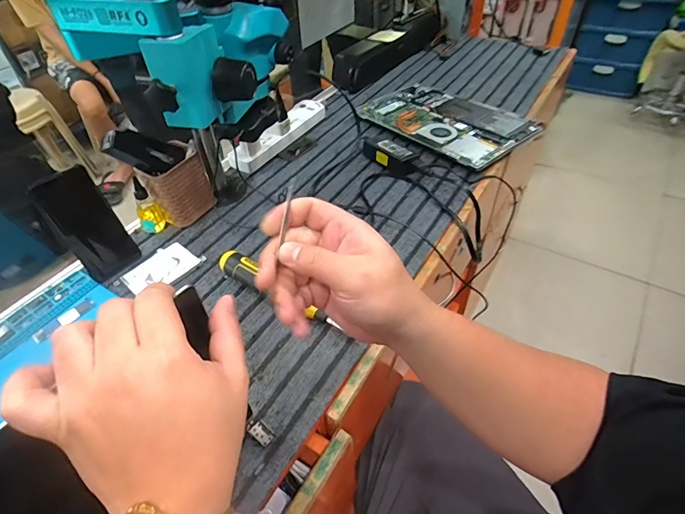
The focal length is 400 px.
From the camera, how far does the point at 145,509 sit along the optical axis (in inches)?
8.35

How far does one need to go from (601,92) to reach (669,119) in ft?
1.307

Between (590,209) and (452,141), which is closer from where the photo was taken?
(452,141)

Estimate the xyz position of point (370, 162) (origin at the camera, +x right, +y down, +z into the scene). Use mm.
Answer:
(53, -182, 764)

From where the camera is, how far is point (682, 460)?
28.1cm

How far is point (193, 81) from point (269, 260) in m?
0.276

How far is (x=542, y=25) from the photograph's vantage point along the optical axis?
1361mm

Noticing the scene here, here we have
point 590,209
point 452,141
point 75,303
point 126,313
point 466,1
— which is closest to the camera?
point 126,313

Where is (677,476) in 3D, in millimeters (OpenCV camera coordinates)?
(220, 144, 273)

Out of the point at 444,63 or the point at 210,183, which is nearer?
the point at 210,183

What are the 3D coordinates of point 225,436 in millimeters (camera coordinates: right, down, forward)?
(-71, 108, 240)

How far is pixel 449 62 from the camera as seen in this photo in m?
1.027

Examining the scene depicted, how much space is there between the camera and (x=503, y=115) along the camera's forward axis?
822 mm

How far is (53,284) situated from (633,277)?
1.762m

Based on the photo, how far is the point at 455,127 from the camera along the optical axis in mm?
791

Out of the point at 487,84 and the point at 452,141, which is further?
the point at 487,84

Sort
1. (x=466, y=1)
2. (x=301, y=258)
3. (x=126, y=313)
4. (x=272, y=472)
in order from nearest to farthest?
1. (x=126, y=313)
2. (x=301, y=258)
3. (x=272, y=472)
4. (x=466, y=1)

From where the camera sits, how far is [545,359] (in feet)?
1.208

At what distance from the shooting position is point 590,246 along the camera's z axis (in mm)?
1663

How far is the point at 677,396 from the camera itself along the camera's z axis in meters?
0.343

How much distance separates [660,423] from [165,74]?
572 mm

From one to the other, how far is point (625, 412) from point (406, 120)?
64.5 cm

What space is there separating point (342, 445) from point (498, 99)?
819mm
